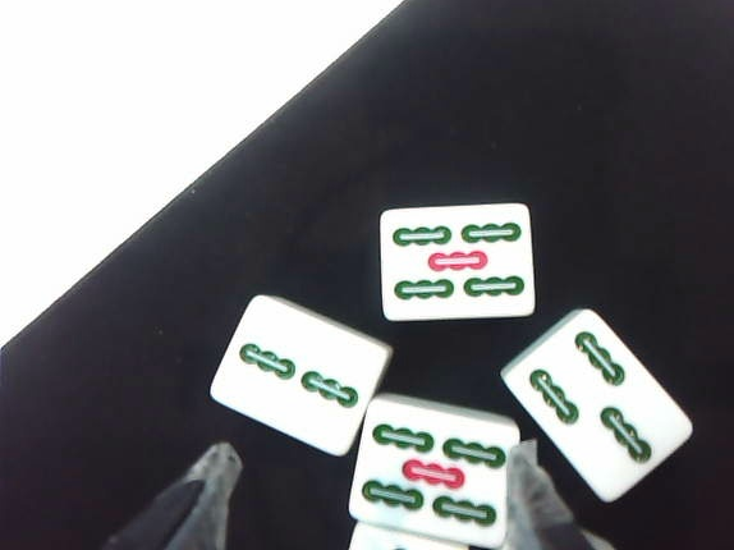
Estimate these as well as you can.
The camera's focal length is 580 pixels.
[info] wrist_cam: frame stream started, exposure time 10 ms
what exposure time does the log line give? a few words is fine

10 ms

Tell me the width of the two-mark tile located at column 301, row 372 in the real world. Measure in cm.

~4.4 cm

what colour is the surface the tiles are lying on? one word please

black

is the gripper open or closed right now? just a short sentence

the gripper is open.

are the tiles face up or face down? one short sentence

the tiles are face up.

